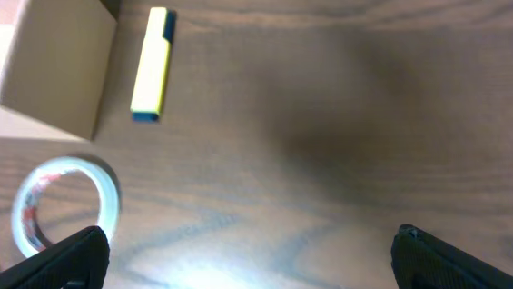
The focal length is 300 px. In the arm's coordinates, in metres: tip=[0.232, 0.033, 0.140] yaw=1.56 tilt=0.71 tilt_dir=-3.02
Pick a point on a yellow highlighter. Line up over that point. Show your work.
Yellow highlighter: pixel (153, 63)
Going straight down, the gripper lands at: (268, 236)
Error right in the image: about -0.104 m
Error up in the image: about 0.154 m
Image right, in the arm's axes = (cos(yaw), sin(yaw)) = (cos(1.56), sin(1.56)) = (0.011, 1.000)
Image up, in the arm's axes = (-sin(yaw), cos(yaw)) = (-1.000, 0.011)
Move = error right * image right + error up * image up = -0.104 * (0.011, 1.000) + 0.154 * (-1.000, 0.011) = (-0.155, -0.102) m
Target = tip + move = (0.232, 0.033) + (-0.155, -0.102) = (0.077, -0.069) m
Length of the move = sqrt((-0.155)^2 + (-0.102)^2) = 0.186 m
Lined up before moving (within 0.02 m)? 0.186 >= 0.02, so no
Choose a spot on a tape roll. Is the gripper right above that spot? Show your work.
Tape roll: pixel (33, 243)
Going straight down, the gripper lands at: (268, 236)
Error right in the image: about -0.209 m
Error up in the image: about -0.008 m
Image right, in the arm's axes = (cos(yaw), sin(yaw)) = (cos(1.56), sin(1.56)) = (0.011, 1.000)
Image up, in the arm's axes = (-sin(yaw), cos(yaw)) = (-1.000, 0.011)
Move = error right * image right + error up * image up = -0.209 * (0.011, 1.000) + (-0.008) * (-1.000, 0.011) = (0.006, -0.209) m
Target = tip + move = (0.232, 0.033) + (0.006, -0.209) = (0.238, -0.176) m
Length of the move = sqrt(0.006^2 + (-0.209)^2) = 0.209 m
Lined up (within 0.02 m)? 0.209 >= 0.02, so no
